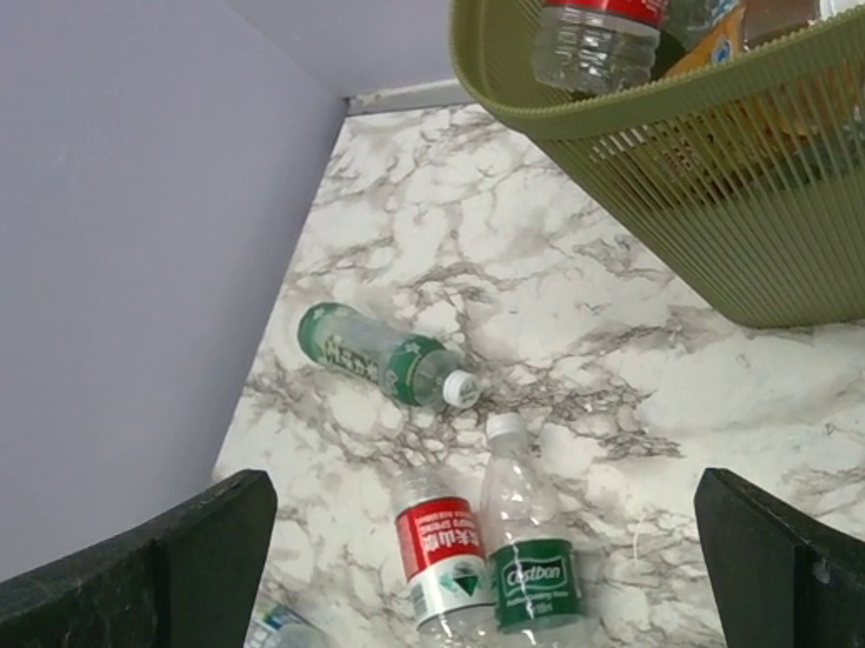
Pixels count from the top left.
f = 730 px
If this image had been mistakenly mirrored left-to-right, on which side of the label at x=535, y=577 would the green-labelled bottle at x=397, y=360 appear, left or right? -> Right
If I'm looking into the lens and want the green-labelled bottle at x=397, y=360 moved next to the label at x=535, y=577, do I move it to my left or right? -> Left
